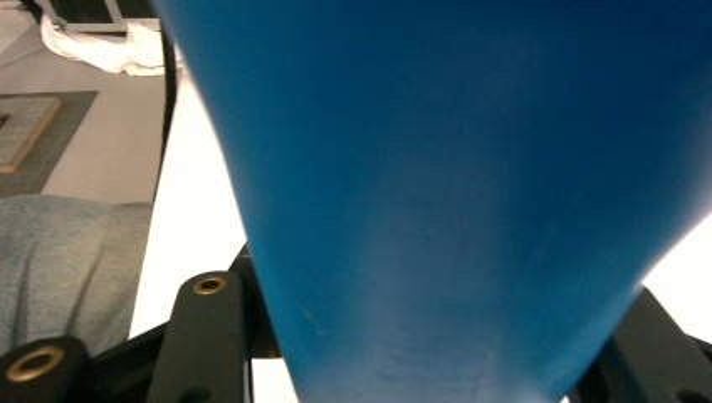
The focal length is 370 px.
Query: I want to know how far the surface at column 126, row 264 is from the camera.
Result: Its depth is about 34.8 centimeters.
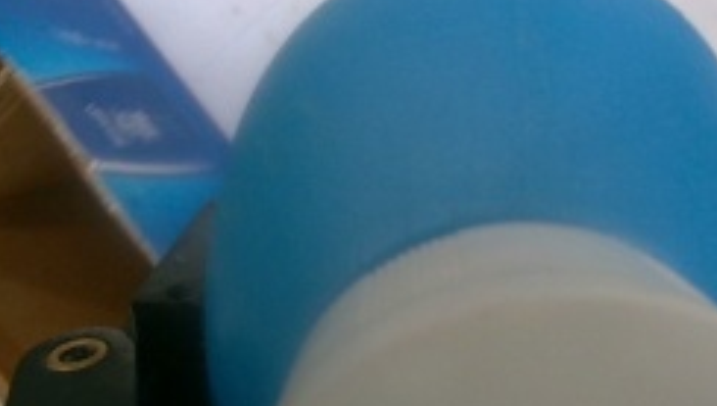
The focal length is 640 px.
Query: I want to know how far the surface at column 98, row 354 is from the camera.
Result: Its depth is about 8.8 centimeters.
